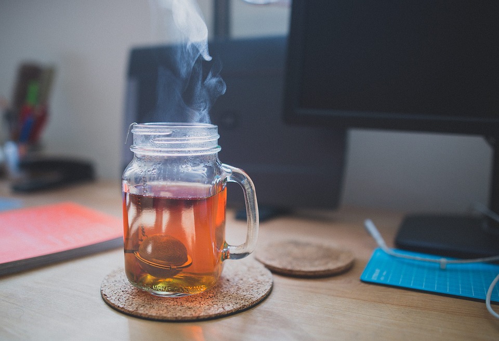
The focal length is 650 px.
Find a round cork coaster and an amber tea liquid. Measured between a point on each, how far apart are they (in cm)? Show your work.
Round cork coaster: pixel (198, 306), depth ≈ 49.2 cm
Amber tea liquid: pixel (174, 238), depth ≈ 50.5 cm
Gap across the image ≈ 5.4 cm
Depth gap = 50.5 - 49.2 = 1.3 cm
Total distance = √(gap across the image² + depth gap²) = √(5.4² + 1.3²) = 5.6 cm
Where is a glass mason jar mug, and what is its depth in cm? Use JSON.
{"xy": [180, 209], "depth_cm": 50.5}
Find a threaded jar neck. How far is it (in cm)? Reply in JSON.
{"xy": [174, 139], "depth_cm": 51.3}
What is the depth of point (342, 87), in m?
0.705
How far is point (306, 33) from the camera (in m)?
0.714
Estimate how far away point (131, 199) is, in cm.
52.0
